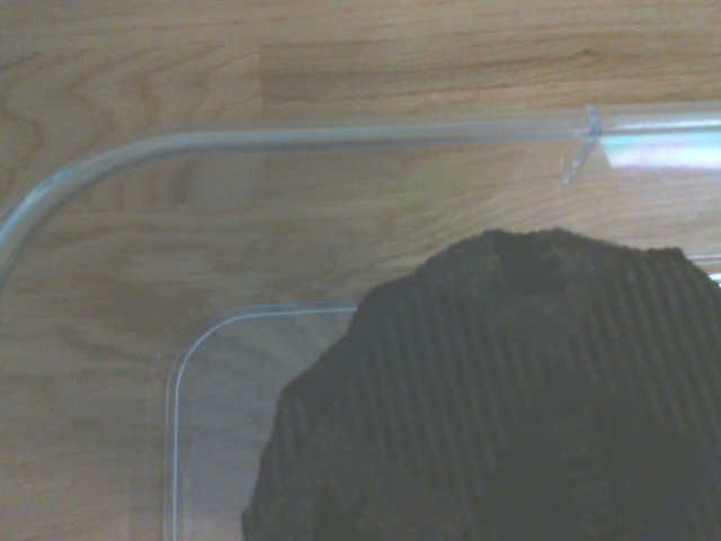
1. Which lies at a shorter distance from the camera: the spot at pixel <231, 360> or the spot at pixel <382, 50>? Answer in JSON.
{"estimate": "spot at pixel <231, 360>"}
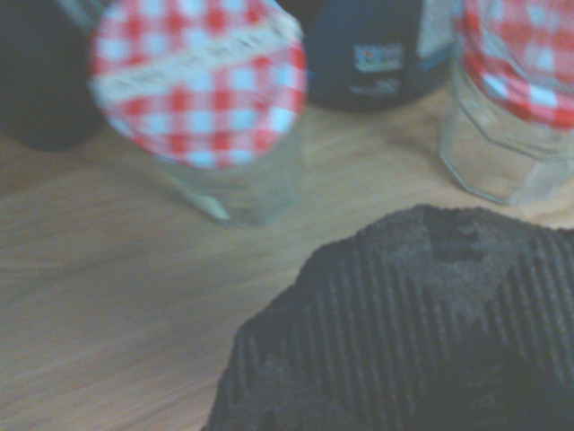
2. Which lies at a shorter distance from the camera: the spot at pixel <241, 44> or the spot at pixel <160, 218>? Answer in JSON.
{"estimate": "spot at pixel <241, 44>"}
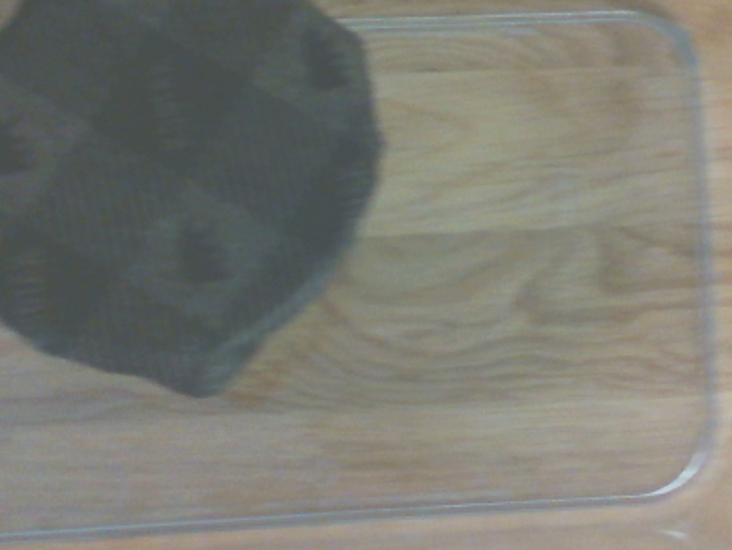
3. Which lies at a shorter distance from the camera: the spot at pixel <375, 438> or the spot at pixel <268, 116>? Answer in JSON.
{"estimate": "spot at pixel <268, 116>"}
